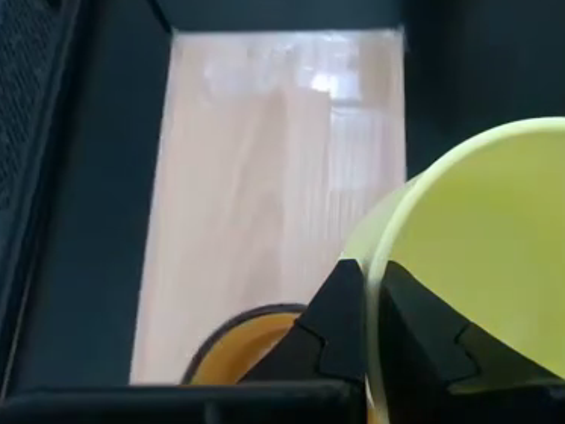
Input: So how far is the spot at pixel <447, 126> from the spot at pixel <197, 155> in centimeters? Tell me briefly.
Output: Roughly 21.9 centimetres in a straight line.
Input: Now find how far the spot at pixel <424, 405> is from the spot at pixel <514, 312>. (Unit: centimeters) Answer in a sentence.
Output: It's about 10.4 centimetres.
Input: Where along the depth axis is the spot at pixel <514, 312>, counting from the camera in centimeters? Tell me briefly.
Output: About 15.3 centimetres from the camera.
Input: Next: the spot at pixel <197, 155> or the spot at pixel <361, 368>, which is closer to the camera? Tell me briefly.
Output: The spot at pixel <361, 368>.
Input: Can you tell how far the spot at pixel <447, 126> is from the camera in centimeters? Tell me briefly.
Output: Approximately 42.5 centimetres.
Input: i need the depth for the spot at pixel <562, 235>
(Unit: centimeters) Tell me briefly.
Output: Approximately 13.7 centimetres.
Input: What's the length of the vector from the spot at pixel <361, 368> to the spot at pixel <562, 235> in centimeters? Tell me briefly.
Output: Roughly 10.4 centimetres in a straight line.
Input: Determine whether the spot at pixel <390, 327> is located at a distance greater than 18 centimetres from the camera. Return a boolean.
Output: false
